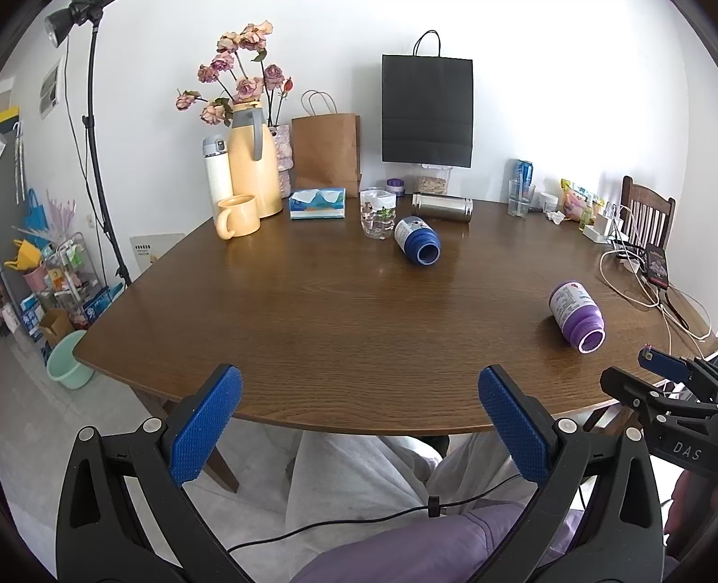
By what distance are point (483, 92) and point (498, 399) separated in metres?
0.913

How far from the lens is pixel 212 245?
1.797 ft

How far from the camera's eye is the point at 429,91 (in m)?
0.575

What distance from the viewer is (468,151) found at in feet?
2.117

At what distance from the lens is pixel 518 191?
69.6cm

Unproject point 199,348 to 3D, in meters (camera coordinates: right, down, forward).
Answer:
(-0.195, 0.071, 0.300)

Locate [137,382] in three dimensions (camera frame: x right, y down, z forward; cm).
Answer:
(-26.4, 11.1, 24.3)

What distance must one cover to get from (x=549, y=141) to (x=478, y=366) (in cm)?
87.5

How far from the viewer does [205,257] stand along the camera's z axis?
497 mm

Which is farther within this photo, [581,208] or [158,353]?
[581,208]

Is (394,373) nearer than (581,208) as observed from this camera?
Yes

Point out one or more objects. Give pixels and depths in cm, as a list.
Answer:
- dark blue cup (418,241): 42.8 cm
- yellow jug (252,164): 58.1 cm

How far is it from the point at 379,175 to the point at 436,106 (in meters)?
0.304

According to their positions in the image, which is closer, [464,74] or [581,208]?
[464,74]

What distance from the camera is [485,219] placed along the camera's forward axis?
2.233ft

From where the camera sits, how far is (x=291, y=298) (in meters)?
0.388

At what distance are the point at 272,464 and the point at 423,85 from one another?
4.238 feet

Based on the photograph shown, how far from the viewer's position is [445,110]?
23.47 inches
